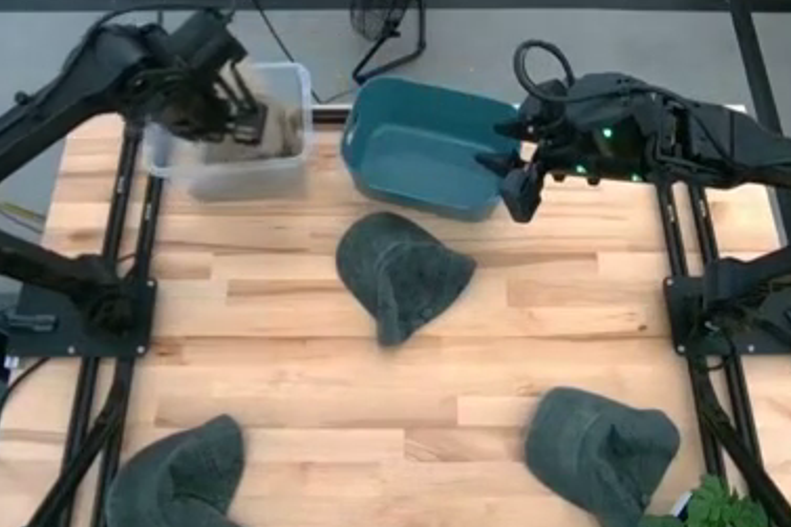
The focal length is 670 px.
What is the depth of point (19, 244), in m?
0.773
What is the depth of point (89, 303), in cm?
89.7
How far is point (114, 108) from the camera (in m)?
0.674
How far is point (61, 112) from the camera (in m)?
0.647
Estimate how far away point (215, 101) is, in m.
0.842
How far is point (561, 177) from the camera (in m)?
0.740
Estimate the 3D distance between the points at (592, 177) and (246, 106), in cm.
42.1
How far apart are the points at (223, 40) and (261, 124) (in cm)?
12.7
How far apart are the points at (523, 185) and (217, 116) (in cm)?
39.3
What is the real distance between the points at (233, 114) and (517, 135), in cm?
34.7
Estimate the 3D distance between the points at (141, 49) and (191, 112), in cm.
12.4
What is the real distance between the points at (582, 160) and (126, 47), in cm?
47.3
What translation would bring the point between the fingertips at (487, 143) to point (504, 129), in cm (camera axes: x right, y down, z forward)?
2.0, -1.8, 0.0
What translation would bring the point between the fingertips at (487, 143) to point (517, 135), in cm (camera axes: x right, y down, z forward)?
3.5, -1.0, 0.0
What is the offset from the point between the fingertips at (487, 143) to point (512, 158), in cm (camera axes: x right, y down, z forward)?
1.7, 2.4, -7.8
